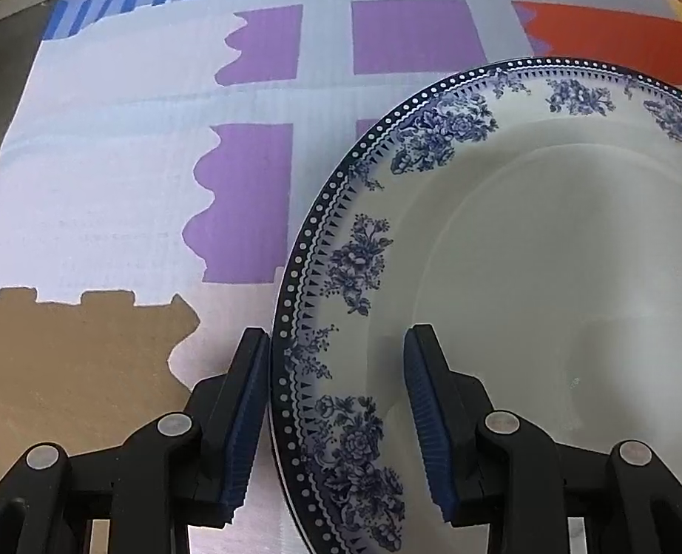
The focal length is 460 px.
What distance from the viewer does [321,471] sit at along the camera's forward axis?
0.105 metres

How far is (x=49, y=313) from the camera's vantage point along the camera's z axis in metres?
0.151

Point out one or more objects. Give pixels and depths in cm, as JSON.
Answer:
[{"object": "blue-and-white plate", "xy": [566, 284], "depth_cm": 12.9}]

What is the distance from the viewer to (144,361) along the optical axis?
0.141 m

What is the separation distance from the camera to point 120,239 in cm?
15.9

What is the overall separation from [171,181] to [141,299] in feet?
0.161

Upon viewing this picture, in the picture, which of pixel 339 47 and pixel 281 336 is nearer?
pixel 281 336

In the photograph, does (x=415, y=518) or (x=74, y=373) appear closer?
(x=415, y=518)

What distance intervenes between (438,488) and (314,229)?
7.8 cm

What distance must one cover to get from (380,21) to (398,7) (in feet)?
0.048

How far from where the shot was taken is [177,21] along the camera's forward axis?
0.206 meters

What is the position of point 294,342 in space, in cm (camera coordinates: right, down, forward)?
(-1.2, 1.7, 11.6)

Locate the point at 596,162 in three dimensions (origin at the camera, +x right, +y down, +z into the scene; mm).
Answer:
(92, -38, 140)

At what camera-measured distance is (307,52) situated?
0.186 metres

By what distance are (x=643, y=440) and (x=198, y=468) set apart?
124 mm

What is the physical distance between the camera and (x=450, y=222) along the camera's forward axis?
0.135 metres

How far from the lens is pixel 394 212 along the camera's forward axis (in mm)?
132

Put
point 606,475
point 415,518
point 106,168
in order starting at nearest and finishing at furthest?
point 606,475
point 415,518
point 106,168
